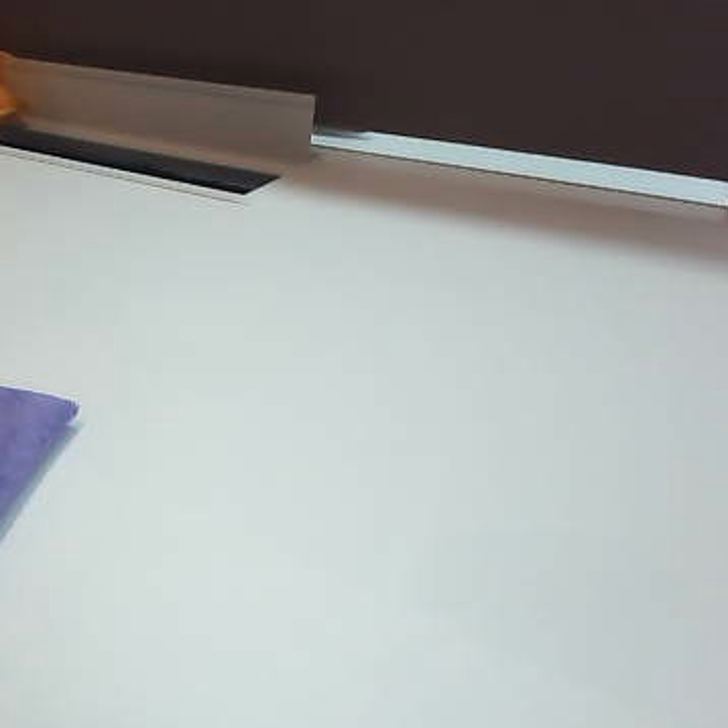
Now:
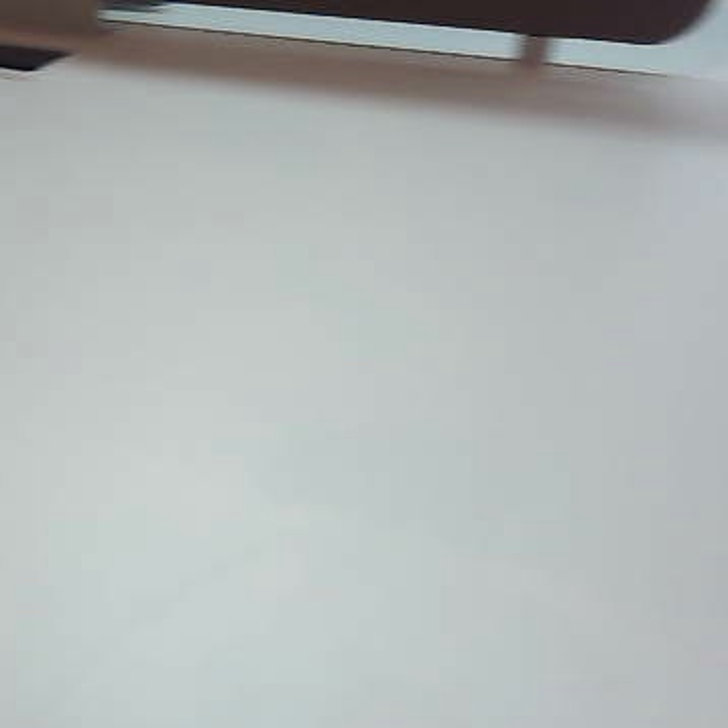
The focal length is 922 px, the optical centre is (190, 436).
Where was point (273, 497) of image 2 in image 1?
[500, 649]
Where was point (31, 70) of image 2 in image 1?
[244, 193]
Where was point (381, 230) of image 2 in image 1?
[596, 379]
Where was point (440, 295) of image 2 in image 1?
[661, 454]
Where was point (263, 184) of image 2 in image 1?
[472, 321]
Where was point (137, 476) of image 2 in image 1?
[365, 612]
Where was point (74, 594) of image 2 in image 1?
[311, 725]
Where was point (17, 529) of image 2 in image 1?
[254, 652]
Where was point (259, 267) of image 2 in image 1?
[473, 408]
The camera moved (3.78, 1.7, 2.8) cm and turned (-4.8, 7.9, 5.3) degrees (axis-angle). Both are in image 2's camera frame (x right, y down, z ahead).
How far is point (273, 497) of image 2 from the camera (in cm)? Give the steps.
In image 1: (500, 649)
Lens distortion: small
Without the rotation = (500, 649) rotated by (4.8, -7.9, -5.3) degrees = (374, 541)
Shift in x = 374 - 273 = 101 px
Pixels from centre = 374 - 190 = 184 px
Depth = (focal length * move right - pixels from centre * move ahead) / shift = (922 * 3.78 - 184 * 2.8) / 101 = (3485.16 - 515.2) / 101 = 2969.96 / 101 = 29.4 cm
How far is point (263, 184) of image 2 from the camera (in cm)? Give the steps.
In image 1: (472, 321)
Lens distortion: small
Without the rotation = (472, 321) rotated by (4.8, -7.9, -5.3) degrees = (326, 227)
Shift in x = 326 - 263 = 63 px
Pixels from centre = 326 - 190 = 136 px
Depth = (focal length * move right - pixels from centre * move ahead) / shift = (922 * 3.78 - 136 * 2.8) / 63 = (3485.16 - 380.8) / 63 = 3104.36 / 63 = 49.3 cm
